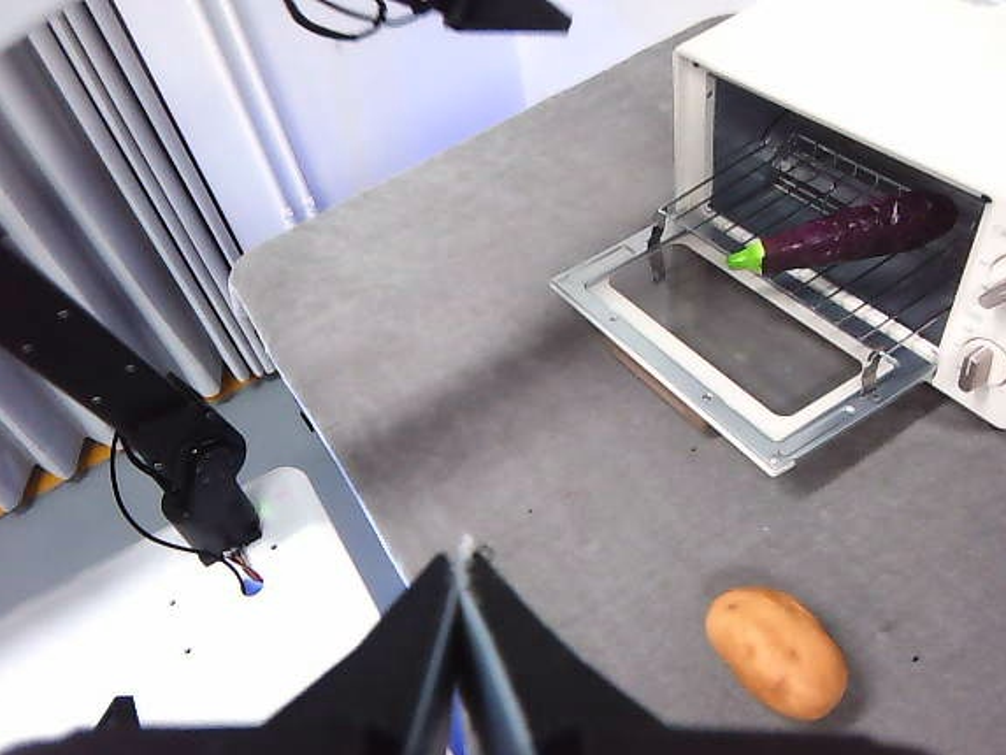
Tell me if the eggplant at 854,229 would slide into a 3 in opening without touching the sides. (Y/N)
Y.
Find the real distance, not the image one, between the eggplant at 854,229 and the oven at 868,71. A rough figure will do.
Straight line: 4 in.
